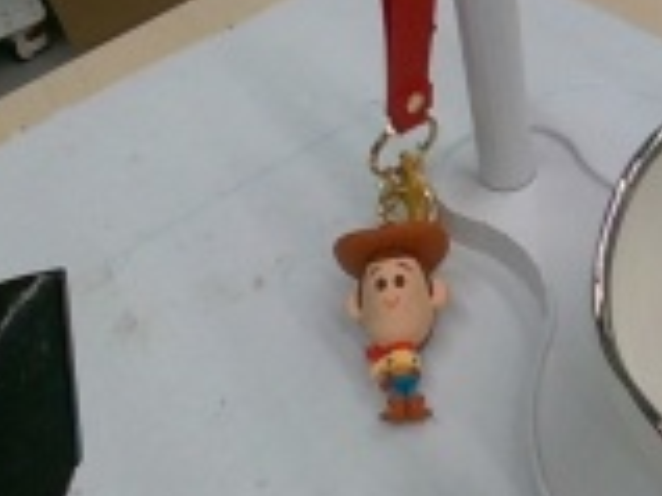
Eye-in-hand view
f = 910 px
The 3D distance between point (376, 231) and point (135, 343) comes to 10.7 cm.
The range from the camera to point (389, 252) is 31.4 cm.
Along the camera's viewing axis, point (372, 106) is 42.4 cm out.
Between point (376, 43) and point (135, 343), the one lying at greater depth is point (376, 43).
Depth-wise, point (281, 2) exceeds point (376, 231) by 20.2 cm.
